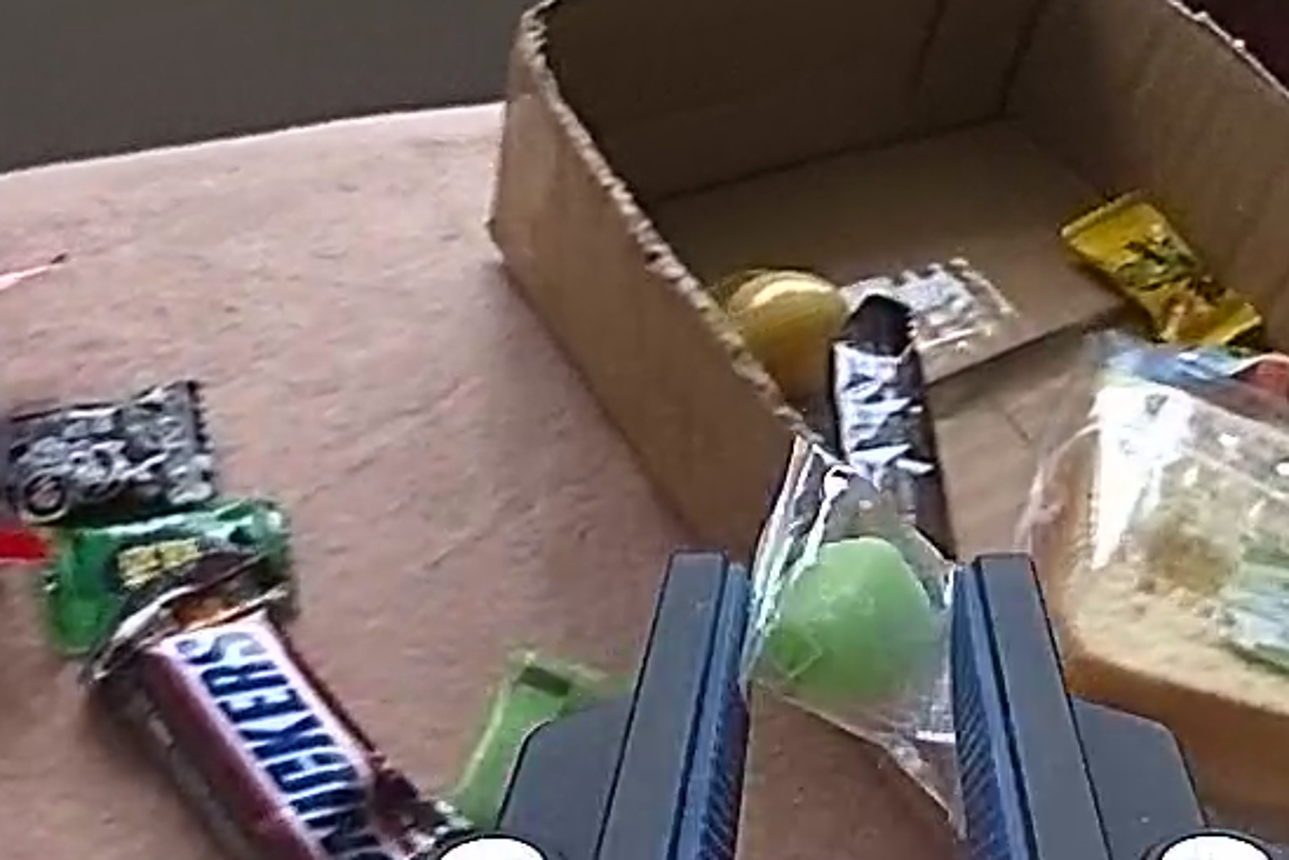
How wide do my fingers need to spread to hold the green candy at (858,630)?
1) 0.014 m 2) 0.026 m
1
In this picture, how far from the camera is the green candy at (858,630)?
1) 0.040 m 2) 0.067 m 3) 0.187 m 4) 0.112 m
4
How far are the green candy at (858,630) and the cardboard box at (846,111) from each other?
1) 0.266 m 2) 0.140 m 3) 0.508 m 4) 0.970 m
1
